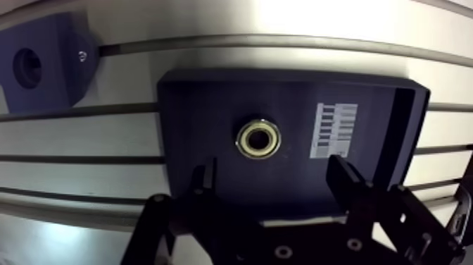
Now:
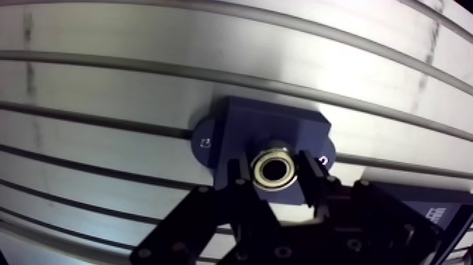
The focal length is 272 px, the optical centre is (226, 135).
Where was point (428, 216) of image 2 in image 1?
[322, 118]
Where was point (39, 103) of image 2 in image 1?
out of view
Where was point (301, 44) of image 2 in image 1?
out of view
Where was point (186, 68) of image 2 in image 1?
out of view
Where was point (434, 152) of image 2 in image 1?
[267, 11]
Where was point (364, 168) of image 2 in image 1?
[149, 55]
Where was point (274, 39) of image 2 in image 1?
out of view
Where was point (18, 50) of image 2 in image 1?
out of view
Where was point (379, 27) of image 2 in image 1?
out of view
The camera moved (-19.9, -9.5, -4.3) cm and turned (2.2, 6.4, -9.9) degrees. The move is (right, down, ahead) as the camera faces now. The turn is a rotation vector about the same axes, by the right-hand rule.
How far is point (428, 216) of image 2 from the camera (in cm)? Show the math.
Same point in image 1: (322, 118)
Lens distortion: too large to triangulate
Depth by eye: about 25.7 cm
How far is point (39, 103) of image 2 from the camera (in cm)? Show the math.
Same point in image 1: out of view, so can't triangulate
Depth by eye: about 19.7 cm
